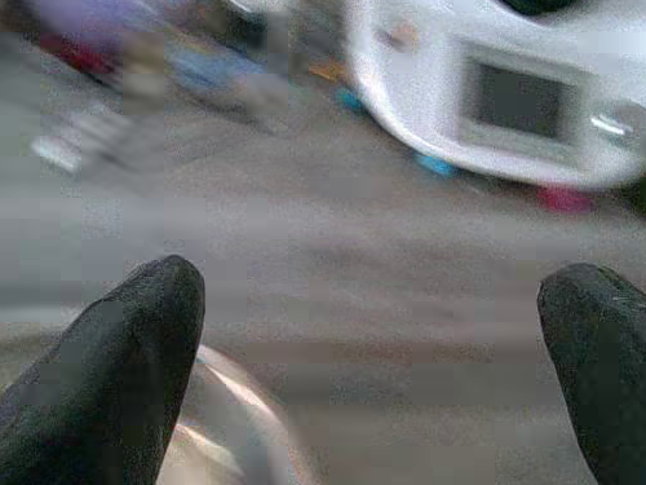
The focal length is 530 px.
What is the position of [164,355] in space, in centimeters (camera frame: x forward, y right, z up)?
(8.1, -2.5, -1.7)

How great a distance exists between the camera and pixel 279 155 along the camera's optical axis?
1.280 ft

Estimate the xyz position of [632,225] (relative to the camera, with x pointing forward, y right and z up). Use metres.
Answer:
(0.425, 0.254, 0.014)

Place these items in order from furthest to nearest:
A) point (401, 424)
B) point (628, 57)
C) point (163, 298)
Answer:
point (628, 57) > point (401, 424) > point (163, 298)

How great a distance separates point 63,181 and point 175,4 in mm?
249

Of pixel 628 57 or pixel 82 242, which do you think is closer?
pixel 82 242

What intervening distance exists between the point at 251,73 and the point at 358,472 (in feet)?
1.30

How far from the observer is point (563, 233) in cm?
38.8

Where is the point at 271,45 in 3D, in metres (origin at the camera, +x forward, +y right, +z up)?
(0.535, -0.052, 0.199)

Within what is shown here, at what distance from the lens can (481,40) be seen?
16.52 inches

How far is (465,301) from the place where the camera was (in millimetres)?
287

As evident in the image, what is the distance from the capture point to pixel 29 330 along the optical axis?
199 millimetres

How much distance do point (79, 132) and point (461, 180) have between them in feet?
0.94

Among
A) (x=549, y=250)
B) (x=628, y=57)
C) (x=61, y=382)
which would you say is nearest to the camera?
(x=61, y=382)

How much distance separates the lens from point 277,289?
0.864 feet

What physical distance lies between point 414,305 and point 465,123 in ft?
0.63

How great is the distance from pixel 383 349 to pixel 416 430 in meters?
0.04

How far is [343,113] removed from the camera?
1.605 feet

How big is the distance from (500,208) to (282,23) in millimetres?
293

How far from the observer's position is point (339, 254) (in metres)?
0.30

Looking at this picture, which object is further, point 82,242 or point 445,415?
point 82,242

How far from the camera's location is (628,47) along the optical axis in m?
0.43

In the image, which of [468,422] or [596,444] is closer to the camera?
[596,444]
